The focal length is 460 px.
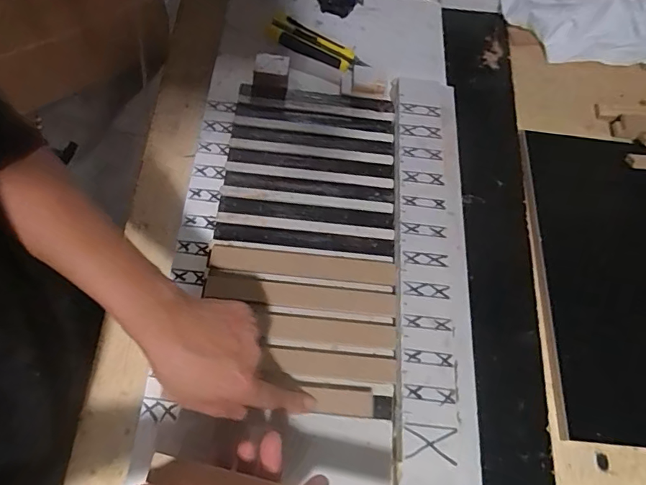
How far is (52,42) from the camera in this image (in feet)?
4.222

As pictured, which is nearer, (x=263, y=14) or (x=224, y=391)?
(x=224, y=391)

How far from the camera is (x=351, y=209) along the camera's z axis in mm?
496

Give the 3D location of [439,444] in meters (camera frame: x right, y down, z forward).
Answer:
(0.096, 0.168, 0.390)

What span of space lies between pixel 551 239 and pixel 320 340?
32.0 centimetres

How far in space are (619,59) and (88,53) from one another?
1315 mm

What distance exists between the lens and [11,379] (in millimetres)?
304

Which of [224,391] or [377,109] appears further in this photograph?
[377,109]

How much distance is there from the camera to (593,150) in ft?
1.951

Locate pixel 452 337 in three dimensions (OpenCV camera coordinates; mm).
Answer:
(118, 88, 431)

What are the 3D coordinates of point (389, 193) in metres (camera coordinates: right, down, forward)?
(0.072, -0.053, 0.507)

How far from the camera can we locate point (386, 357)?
43.1 cm

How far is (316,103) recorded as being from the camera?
1.771 ft

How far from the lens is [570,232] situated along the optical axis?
556mm

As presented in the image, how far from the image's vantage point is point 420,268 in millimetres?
454

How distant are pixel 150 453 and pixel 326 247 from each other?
9.76 inches

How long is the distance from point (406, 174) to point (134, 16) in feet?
3.697

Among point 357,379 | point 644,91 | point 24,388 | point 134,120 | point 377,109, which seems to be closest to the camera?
point 24,388

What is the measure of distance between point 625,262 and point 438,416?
306 mm

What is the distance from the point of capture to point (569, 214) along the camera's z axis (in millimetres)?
557

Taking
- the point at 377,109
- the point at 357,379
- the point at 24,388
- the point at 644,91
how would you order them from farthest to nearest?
the point at 644,91, the point at 377,109, the point at 357,379, the point at 24,388

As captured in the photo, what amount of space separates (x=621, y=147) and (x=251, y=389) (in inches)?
21.55

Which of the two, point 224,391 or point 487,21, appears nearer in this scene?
point 224,391
